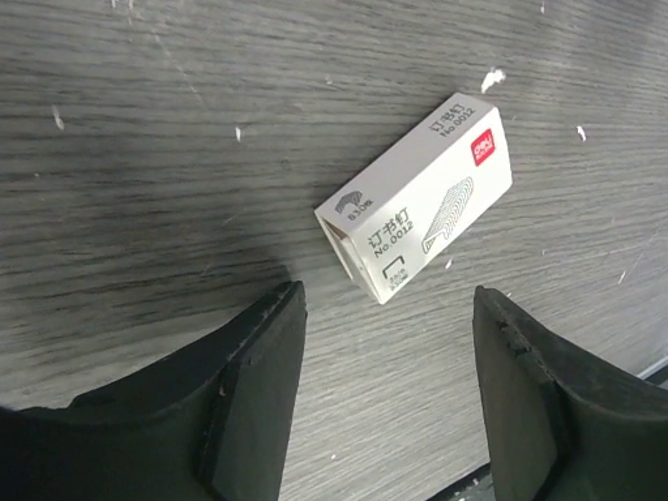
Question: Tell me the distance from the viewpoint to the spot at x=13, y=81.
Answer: 3.8 inches

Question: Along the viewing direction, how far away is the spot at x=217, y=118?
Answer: 4.7 inches

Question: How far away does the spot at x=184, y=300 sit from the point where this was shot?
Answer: 5.3 inches

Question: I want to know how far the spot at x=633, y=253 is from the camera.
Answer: 11.4 inches

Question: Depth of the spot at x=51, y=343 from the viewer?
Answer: 4.8 inches

